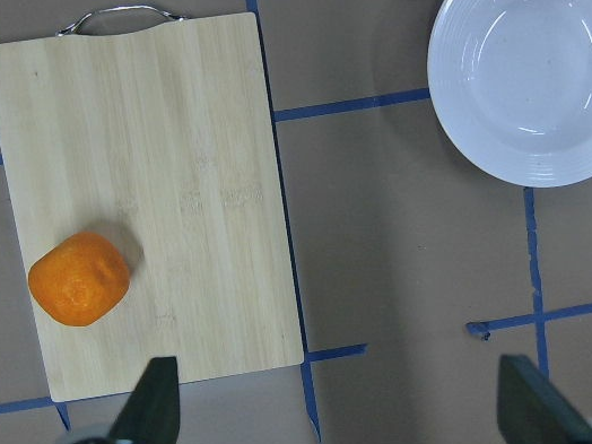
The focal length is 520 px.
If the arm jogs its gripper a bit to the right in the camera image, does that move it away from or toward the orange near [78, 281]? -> away from
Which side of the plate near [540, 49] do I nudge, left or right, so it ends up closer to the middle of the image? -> right
